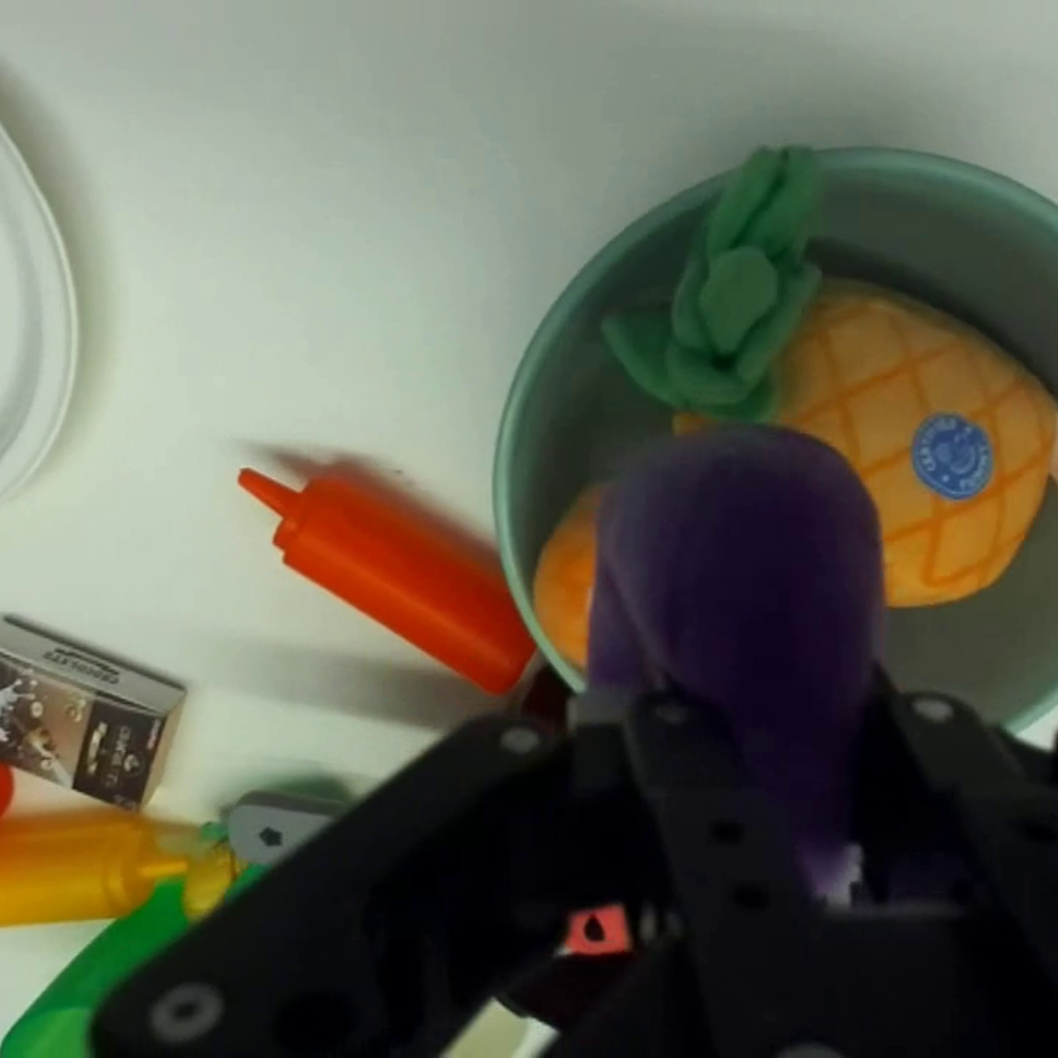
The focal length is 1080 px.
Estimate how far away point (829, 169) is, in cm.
24.7
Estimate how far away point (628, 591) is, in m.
0.148
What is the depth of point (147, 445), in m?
0.377
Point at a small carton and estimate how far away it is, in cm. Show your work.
Position in the image: (66, 716)
Opposite edges: (42, 778), (91, 648)
Span in the image = sqrt((91 - 42)^2 + (778 - 648)^2) = 139 px
Physical span: about 5.3 cm
Depth = focal length * physical span / span in the image = 1080 * 5.3 / 139 = 41.2 cm
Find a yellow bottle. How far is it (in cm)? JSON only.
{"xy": [40, 869], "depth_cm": 41.0}
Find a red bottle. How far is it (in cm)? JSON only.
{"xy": [406, 581], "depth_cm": 35.3}
